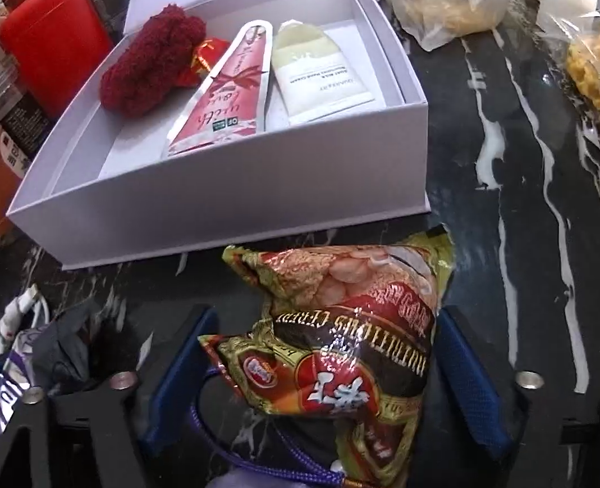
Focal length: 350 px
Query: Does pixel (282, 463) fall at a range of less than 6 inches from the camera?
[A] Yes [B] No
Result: [A]
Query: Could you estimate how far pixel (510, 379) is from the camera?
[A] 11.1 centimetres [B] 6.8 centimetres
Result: [B]
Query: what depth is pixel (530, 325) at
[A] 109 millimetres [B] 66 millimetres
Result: [A]
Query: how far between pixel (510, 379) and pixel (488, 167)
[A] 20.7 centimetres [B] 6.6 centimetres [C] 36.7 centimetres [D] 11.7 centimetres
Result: [D]
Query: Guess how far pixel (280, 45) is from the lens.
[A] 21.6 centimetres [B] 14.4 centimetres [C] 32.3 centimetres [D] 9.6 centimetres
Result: [A]
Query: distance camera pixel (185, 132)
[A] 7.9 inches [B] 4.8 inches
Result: [A]
